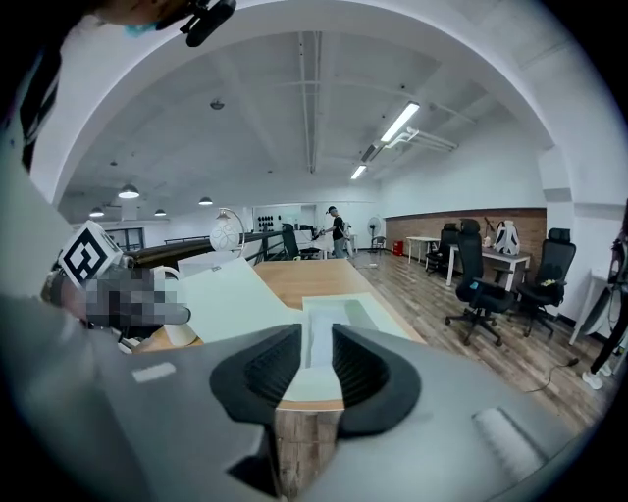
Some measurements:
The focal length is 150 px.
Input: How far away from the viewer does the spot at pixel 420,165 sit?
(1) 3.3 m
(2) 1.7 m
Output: (1) 3.3 m
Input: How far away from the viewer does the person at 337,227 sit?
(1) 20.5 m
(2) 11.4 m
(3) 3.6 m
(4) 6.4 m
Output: (3) 3.6 m
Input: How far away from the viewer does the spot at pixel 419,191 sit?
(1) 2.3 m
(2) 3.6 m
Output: (2) 3.6 m
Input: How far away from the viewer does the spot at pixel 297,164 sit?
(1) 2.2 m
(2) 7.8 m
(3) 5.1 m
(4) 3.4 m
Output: (3) 5.1 m
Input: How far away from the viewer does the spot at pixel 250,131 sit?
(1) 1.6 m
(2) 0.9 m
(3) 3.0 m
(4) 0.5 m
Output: (3) 3.0 m
